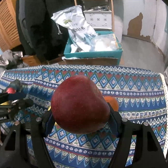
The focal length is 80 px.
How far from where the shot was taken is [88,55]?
0.43 m

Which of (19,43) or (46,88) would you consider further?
(19,43)

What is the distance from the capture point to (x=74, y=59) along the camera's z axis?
0.46m

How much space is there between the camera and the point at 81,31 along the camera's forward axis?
0.44 meters

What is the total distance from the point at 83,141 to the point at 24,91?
0.36m

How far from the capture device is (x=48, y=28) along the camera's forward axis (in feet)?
1.50

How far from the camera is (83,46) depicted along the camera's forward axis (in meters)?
0.47

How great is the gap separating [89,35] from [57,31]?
250 millimetres

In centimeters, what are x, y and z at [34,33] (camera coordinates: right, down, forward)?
(-34.6, -35.5, 39.9)

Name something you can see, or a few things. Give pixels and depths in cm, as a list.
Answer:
- red apple [78, 107]: 6.3 cm

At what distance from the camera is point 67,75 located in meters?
0.32

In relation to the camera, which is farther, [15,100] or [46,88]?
[46,88]

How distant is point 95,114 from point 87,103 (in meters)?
0.01

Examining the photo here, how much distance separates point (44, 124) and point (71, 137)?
18.8 centimetres

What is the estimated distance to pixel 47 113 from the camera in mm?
81

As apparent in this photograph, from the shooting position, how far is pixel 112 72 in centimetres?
28.9

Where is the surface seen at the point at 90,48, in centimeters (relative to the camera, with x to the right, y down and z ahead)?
(4.4, -22.2, 46.4)

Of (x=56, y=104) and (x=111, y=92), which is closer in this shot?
(x=56, y=104)
